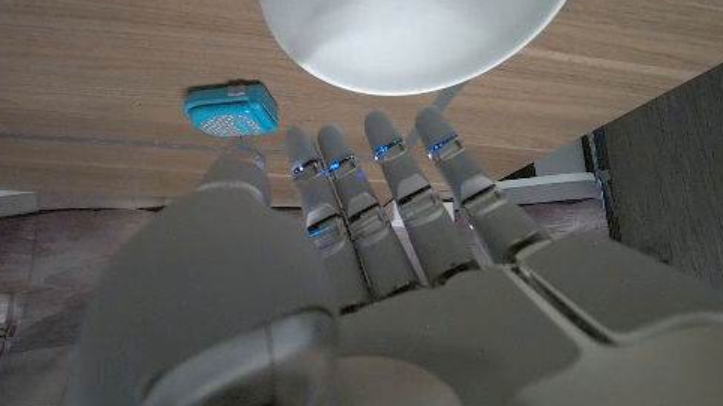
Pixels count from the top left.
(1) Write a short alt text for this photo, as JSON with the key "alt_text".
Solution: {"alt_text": "A grey robot hand reaching over a wooden surface with a turquoise object and a white dish on it"}
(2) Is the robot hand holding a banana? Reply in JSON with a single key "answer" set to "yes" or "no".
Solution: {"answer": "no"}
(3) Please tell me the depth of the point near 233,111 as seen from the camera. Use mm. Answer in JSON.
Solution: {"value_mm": 312}
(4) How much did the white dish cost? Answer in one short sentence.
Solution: I can't tell the dish's price from the photo.
